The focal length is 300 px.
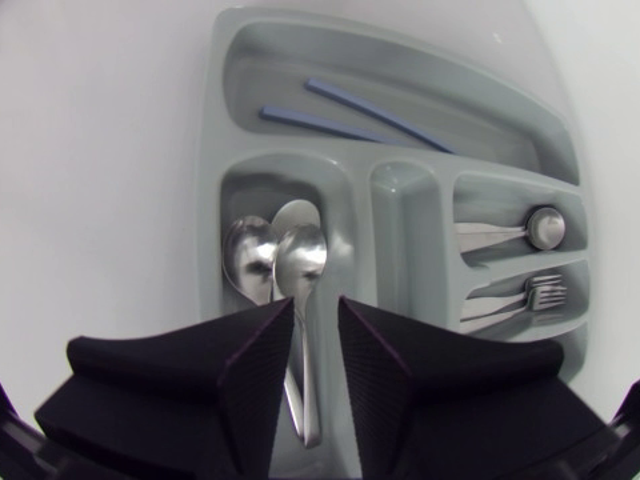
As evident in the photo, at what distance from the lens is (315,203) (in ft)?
0.486

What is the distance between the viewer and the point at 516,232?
235 mm

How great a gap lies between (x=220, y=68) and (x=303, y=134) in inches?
2.46

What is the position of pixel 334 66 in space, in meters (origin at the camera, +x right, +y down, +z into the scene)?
(0.009, -0.111, 0.172)

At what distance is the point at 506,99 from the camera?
207mm

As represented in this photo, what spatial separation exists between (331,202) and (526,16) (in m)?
0.702

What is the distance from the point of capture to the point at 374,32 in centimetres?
14.5

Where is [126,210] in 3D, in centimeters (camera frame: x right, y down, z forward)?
(-9.5, -1.4, 12.7)

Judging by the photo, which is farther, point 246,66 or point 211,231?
point 246,66

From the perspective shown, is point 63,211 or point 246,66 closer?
point 63,211

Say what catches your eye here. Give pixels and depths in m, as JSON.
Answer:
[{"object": "fork", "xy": [554, 290], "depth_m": 0.247}, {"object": "spoon", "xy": [302, 258], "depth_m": 0.128}]

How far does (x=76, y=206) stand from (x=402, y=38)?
207 mm

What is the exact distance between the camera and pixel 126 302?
0.123 metres

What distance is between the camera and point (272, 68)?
16.1 centimetres

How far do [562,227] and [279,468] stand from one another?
0.330 meters

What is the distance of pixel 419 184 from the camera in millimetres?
154

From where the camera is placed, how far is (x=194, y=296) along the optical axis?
0.138m

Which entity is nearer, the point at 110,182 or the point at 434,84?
the point at 110,182
